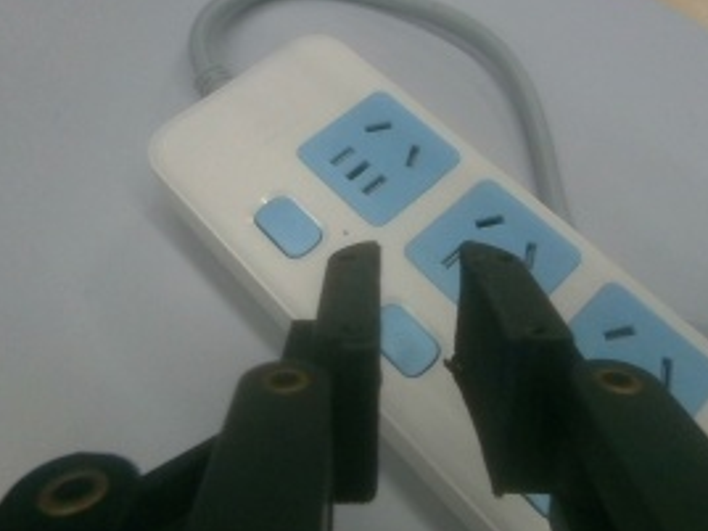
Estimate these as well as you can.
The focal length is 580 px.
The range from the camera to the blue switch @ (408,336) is five inches.
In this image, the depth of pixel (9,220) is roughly seven inches.
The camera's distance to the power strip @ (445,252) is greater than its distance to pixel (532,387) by three inches.
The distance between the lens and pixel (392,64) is eight inches.
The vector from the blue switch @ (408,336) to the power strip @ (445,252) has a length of one inch.
